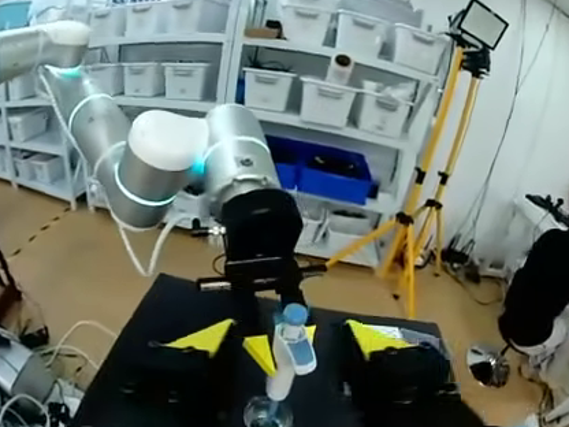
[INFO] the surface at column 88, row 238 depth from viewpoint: 178.3 cm.
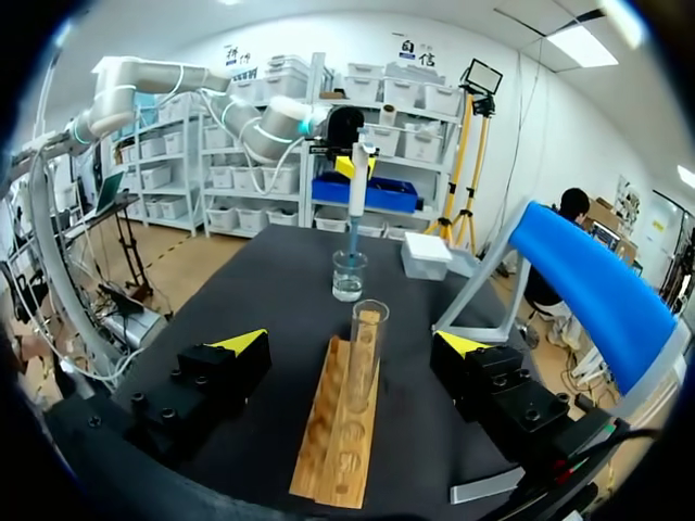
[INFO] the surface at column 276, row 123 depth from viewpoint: 44.4 cm.
